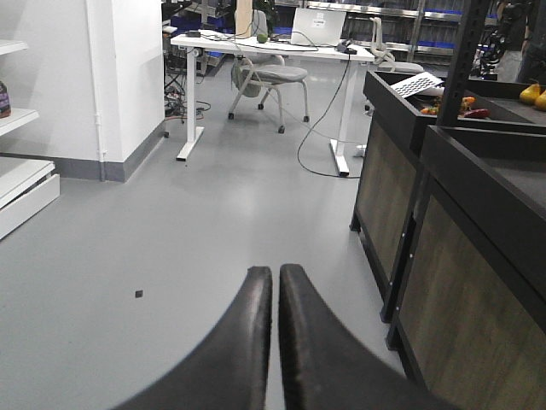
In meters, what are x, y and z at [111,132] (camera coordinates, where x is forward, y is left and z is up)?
(2.276, 0.853, 0.313)

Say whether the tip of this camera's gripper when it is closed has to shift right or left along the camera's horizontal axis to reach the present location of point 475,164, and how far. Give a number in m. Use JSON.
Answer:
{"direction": "right", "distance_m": 0.411}

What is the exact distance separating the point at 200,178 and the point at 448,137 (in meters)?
1.705

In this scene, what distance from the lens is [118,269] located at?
1663 mm

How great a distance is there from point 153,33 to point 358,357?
9.509 ft

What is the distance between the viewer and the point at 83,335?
1.352 meters

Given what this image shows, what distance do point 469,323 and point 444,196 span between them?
0.305 meters

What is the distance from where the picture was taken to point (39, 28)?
2036mm

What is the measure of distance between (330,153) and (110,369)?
7.291 feet

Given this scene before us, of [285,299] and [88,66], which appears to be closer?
[285,299]

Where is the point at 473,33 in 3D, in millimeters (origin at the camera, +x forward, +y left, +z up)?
(1052, -500, 389)

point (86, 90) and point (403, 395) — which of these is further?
point (86, 90)

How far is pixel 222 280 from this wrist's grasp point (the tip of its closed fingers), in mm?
1576

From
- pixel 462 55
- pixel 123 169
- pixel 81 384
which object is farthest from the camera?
pixel 123 169

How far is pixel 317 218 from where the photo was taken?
2180 millimetres

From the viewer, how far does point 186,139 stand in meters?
3.106

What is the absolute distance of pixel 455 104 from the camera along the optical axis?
1126 mm

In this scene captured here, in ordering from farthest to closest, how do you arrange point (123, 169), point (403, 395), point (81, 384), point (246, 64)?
point (246, 64), point (123, 169), point (81, 384), point (403, 395)

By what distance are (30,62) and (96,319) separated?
1.403 m

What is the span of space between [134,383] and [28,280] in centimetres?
64.9

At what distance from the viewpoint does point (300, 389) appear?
0.072m

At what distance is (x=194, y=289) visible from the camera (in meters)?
1.597

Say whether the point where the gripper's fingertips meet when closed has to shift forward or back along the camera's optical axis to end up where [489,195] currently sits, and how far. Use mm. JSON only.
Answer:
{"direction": "forward", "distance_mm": 677}

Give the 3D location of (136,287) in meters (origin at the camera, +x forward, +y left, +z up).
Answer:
(1.579, 0.497, -0.358)

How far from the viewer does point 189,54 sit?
8.903ft

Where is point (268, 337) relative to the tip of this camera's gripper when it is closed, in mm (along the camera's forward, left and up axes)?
(-29, 1, -1)

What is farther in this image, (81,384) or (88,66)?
(88,66)
